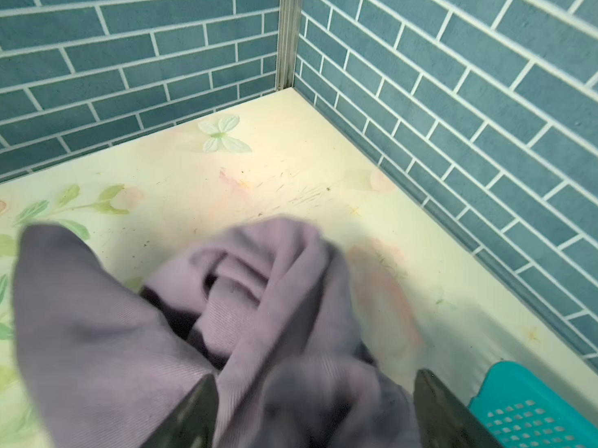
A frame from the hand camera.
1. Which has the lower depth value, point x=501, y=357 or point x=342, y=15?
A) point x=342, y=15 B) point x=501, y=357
B)
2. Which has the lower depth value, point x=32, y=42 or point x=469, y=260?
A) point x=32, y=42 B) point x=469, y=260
A)
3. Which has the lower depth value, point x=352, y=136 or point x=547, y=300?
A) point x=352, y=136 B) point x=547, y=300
B)
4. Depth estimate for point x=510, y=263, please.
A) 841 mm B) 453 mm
B)
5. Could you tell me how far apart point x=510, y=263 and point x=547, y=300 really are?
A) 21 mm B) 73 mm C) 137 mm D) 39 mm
B)
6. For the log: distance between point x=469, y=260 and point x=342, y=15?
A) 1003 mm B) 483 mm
B)
